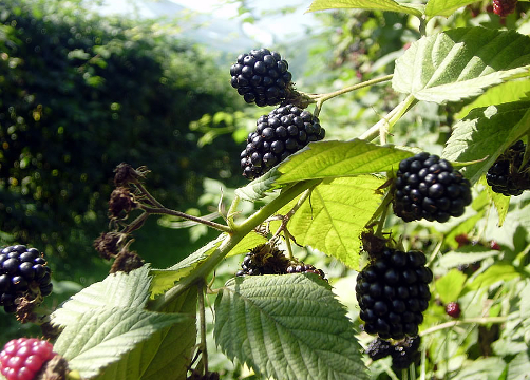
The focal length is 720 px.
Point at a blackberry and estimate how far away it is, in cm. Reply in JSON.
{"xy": [394, 293], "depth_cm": 20.8}
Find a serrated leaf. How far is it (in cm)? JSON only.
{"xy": [340, 160], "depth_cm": 20.5}
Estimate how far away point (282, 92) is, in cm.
26.0
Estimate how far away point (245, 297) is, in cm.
21.4
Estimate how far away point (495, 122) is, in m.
0.223
